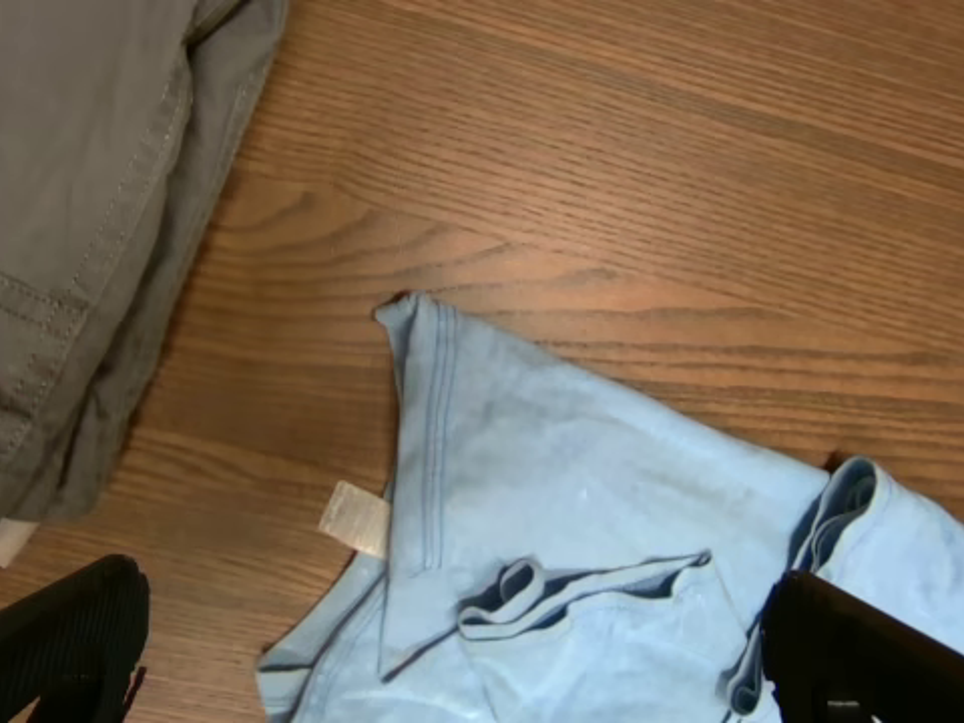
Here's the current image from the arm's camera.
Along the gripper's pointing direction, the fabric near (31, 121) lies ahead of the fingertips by 5.4 inches.
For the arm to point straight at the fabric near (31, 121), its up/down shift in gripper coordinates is 2.0 inches up.
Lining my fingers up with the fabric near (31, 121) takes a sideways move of 5.1 inches to the left.
